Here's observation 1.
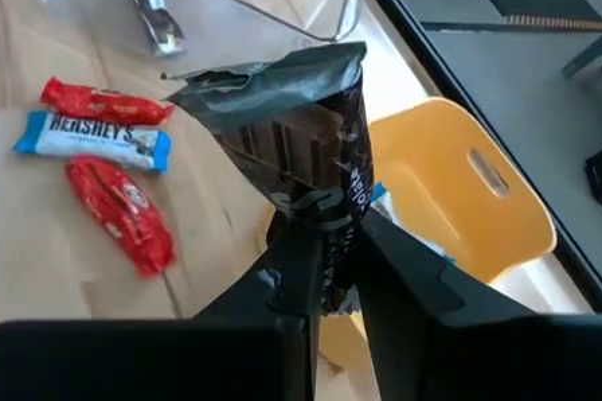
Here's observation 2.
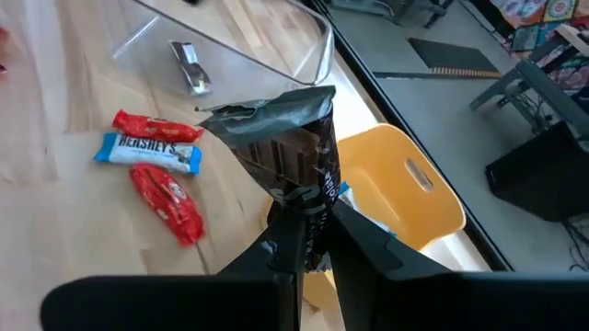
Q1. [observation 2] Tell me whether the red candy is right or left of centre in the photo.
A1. left

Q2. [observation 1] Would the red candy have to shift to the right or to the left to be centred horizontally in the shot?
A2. right

